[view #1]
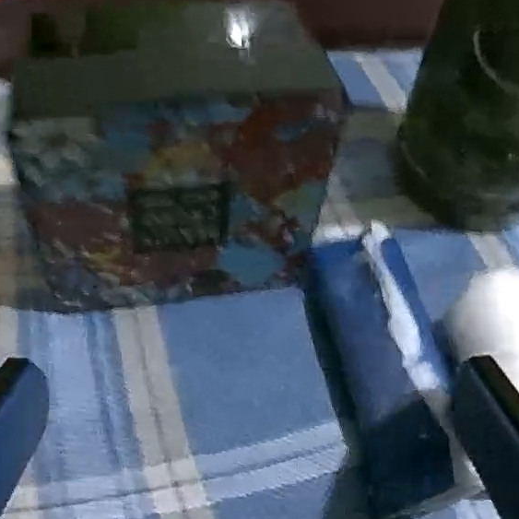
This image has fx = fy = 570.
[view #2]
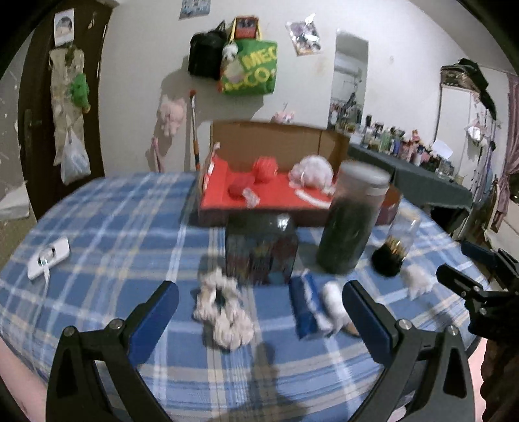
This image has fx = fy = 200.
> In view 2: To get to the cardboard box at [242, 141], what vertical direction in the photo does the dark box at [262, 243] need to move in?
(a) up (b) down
a
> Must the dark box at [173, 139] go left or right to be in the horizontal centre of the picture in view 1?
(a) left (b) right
b
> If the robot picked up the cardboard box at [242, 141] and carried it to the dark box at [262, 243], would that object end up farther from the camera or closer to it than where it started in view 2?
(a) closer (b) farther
a
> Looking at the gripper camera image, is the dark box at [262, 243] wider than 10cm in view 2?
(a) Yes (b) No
b
